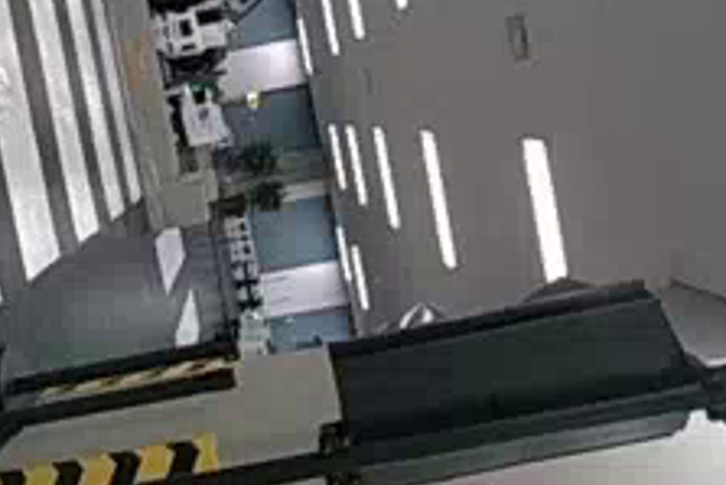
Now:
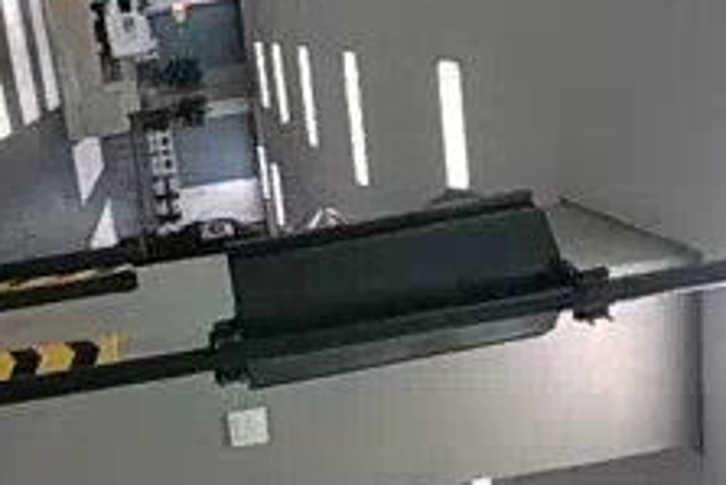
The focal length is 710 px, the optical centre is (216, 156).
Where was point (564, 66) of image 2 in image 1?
[661, 142]
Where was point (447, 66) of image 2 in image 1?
[533, 144]
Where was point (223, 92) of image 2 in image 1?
[298, 176]
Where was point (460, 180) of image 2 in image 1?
[557, 260]
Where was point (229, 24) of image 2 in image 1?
[301, 109]
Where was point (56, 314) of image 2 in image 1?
[155, 415]
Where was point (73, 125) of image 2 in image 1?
[154, 217]
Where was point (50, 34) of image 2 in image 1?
[131, 129]
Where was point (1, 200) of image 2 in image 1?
[91, 295]
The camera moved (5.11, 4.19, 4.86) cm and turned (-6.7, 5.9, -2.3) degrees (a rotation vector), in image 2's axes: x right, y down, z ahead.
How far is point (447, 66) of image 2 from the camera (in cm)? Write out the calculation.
In image 1: (533, 144)
Lens distortion: small
Corrected for the turn = (533, 144) rotated by (6.7, -5.9, 2.3) degrees = (453, 73)
Disparity in y = 73 - 66 = 7 px, too small to triangulate
Depth ~ 408.7 cm
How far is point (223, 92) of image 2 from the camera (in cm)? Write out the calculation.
In image 1: (298, 176)
Lens distortion: small
Corrected for the turn = (298, 176) rotated by (6.7, -5.9, 2.3) degrees = (225, 95)
Disparity in y = 95 - 92 = 3 px, too small to triangulate
Depth ~ 1300.4 cm
